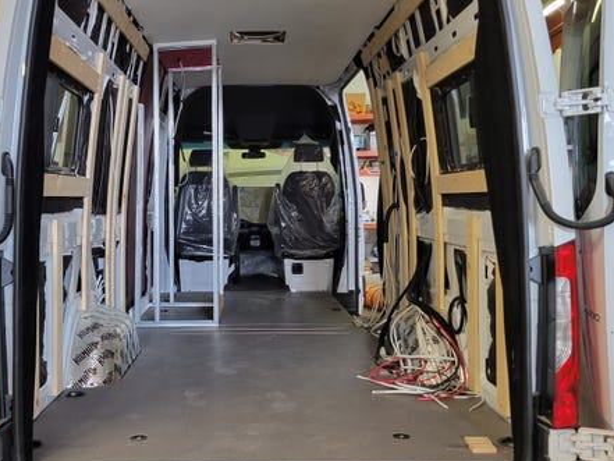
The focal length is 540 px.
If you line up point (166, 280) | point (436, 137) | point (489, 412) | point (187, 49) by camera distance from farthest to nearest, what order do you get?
point (166, 280)
point (187, 49)
point (436, 137)
point (489, 412)

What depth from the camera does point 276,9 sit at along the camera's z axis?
306cm

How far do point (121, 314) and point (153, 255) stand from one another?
1.42 m

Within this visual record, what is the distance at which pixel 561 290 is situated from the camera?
159 centimetres

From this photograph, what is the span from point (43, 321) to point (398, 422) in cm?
146

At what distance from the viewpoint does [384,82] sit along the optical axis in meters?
3.64

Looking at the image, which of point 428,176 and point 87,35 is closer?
point 87,35

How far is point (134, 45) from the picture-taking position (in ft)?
10.8

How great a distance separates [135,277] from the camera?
148 inches

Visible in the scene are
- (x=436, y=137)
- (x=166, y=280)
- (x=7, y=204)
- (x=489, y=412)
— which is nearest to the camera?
(x=7, y=204)

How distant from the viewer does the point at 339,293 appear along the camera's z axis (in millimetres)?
4966

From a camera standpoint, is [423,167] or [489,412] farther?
[423,167]

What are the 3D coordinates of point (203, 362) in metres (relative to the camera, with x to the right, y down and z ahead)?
(-0.56, 0.71, 2.90)

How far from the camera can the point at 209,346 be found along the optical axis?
3242 millimetres

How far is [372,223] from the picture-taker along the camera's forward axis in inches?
348

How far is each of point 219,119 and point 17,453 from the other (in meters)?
2.97

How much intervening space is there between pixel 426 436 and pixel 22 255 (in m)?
1.50

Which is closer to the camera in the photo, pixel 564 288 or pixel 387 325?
pixel 564 288

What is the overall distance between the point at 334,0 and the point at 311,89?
2.00m

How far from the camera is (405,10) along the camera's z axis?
2.89 meters

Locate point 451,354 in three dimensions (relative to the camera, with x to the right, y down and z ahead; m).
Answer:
(0.70, 0.60, 2.75)

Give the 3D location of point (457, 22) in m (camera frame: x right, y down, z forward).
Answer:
(0.64, -0.90, 2.37)

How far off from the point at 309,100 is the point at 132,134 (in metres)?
2.19
